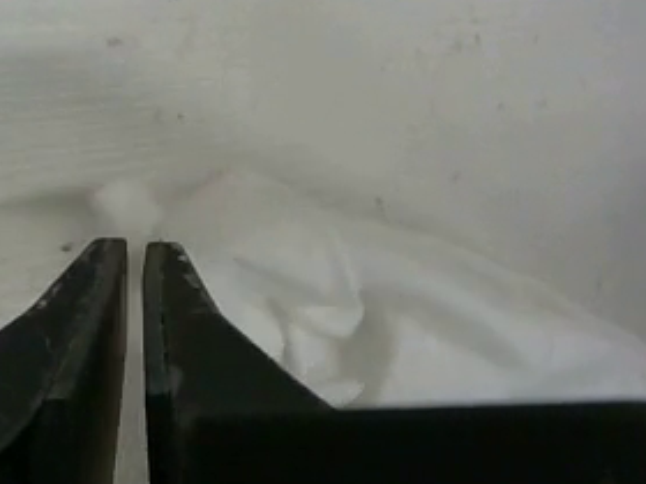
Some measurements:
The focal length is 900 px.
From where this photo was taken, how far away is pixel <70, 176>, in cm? 20.0 centimetres
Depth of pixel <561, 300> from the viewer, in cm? 31.6 centimetres
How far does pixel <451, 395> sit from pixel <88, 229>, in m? 0.128 metres
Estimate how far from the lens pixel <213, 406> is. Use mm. 81 millimetres
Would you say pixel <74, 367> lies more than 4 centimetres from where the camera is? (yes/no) yes
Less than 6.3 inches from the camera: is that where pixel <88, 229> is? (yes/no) no
